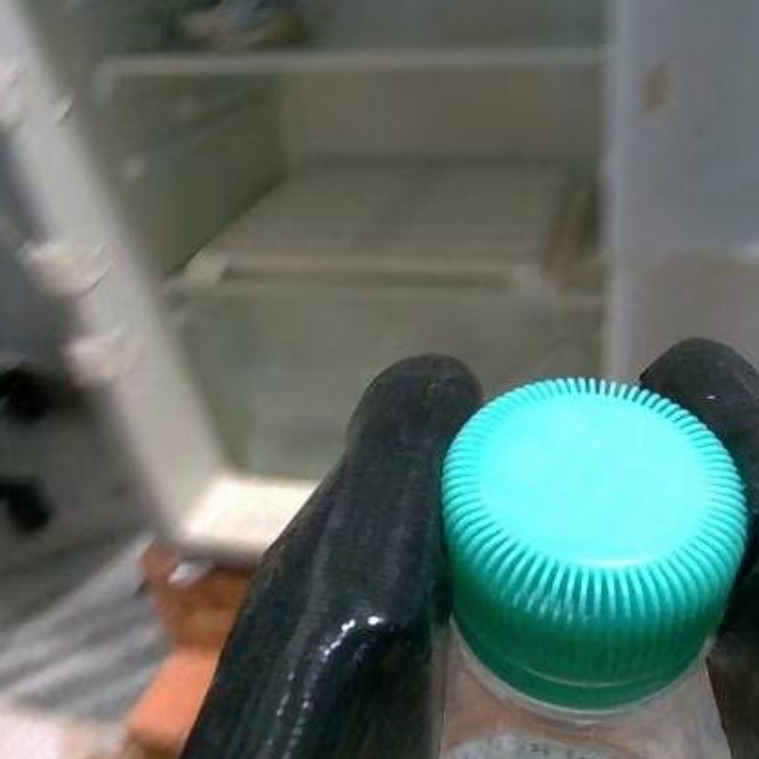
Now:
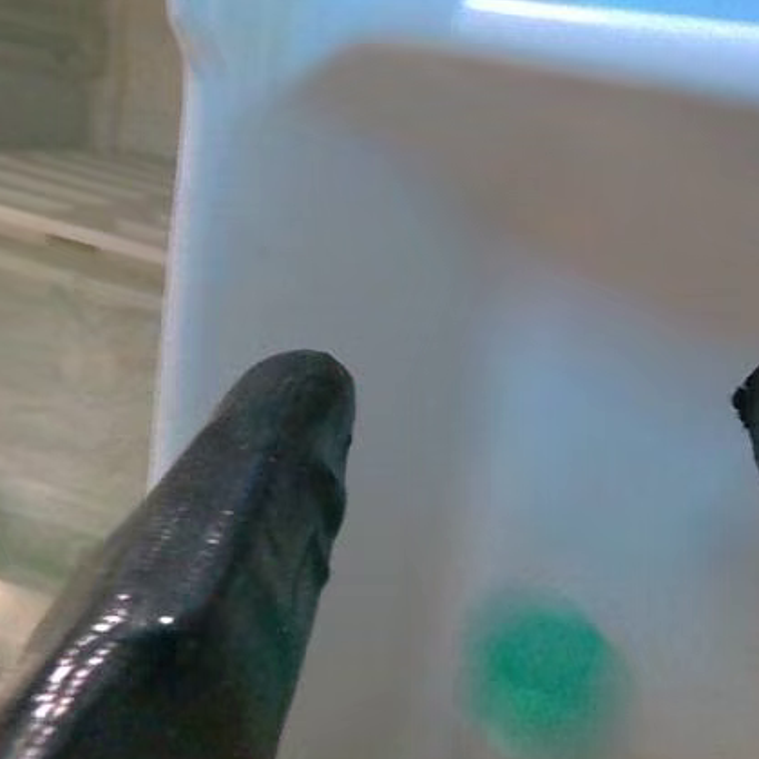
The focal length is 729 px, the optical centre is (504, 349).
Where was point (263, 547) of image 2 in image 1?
on the gripper
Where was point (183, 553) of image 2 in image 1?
on the gripper
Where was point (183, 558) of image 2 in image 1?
on the gripper
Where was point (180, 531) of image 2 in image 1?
on the gripper
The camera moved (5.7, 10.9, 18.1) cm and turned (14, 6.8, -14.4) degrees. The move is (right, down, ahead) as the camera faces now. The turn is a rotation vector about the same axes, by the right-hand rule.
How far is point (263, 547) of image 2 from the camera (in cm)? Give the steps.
Same point in image 1: it moves with the camera, so can't triangulate
Depth ≈ 6.3 cm
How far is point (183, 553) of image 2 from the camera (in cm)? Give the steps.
Same point in image 1: it moves with the camera, so can't triangulate
Depth ≈ 5.8 cm
